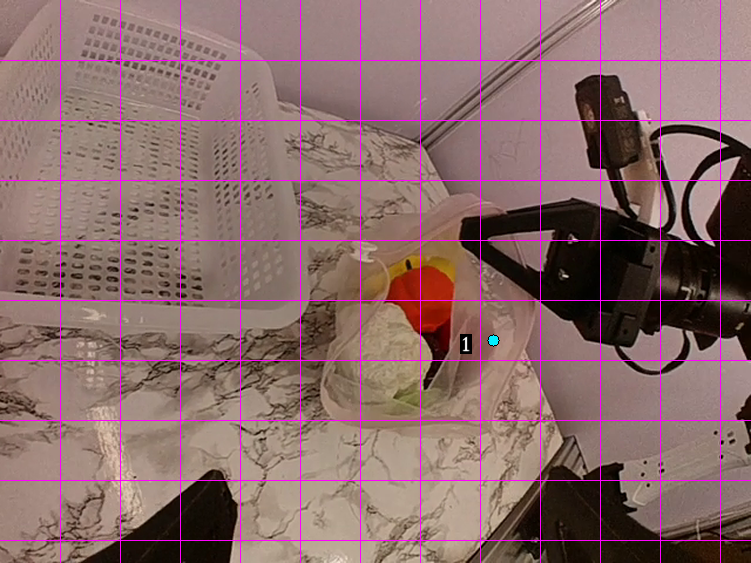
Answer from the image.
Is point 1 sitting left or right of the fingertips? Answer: right
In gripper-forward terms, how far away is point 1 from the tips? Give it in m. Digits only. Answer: 0.146
